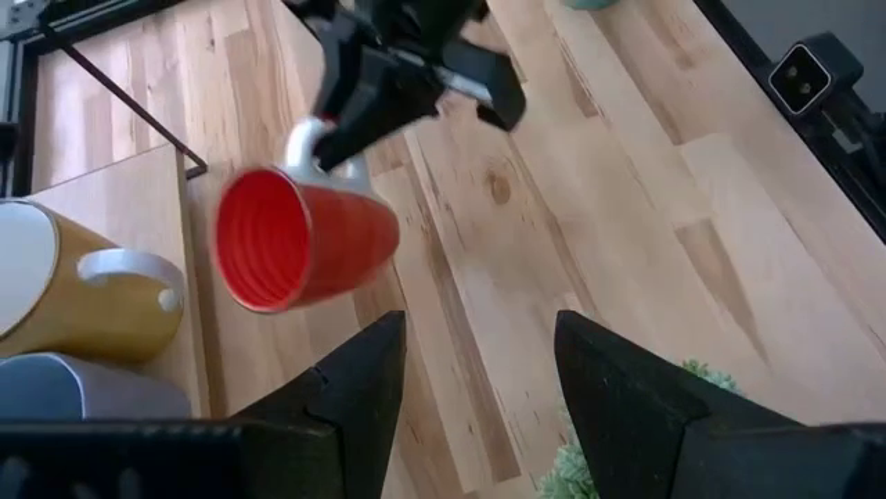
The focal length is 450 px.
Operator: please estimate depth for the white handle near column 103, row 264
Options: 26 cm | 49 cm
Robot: 26 cm
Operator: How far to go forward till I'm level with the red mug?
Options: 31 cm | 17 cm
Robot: 17 cm
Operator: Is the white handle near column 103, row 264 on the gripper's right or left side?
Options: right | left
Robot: left
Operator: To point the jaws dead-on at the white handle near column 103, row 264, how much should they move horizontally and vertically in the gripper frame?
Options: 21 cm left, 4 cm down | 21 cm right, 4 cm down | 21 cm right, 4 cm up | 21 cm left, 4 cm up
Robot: 21 cm left, 4 cm down
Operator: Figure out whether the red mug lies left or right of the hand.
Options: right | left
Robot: left
